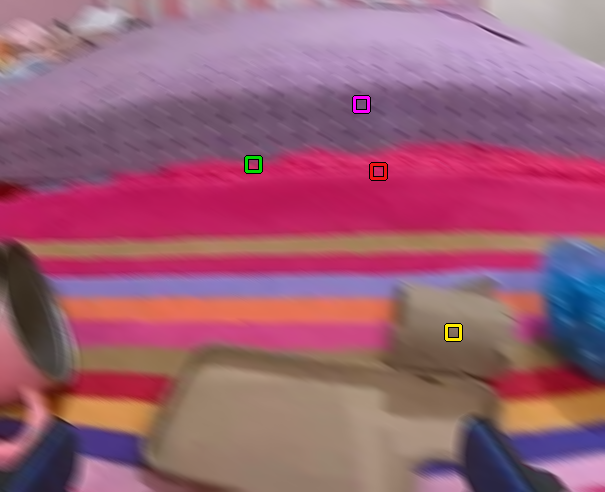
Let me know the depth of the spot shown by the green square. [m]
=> 0.367 meters
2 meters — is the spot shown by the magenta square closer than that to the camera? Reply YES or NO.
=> YES
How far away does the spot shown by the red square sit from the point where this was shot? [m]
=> 0.331 meters
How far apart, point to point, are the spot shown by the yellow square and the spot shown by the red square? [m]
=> 0.166 meters
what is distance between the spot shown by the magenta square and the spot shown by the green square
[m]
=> 0.562 meters
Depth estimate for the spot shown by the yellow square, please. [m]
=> 0.192 meters
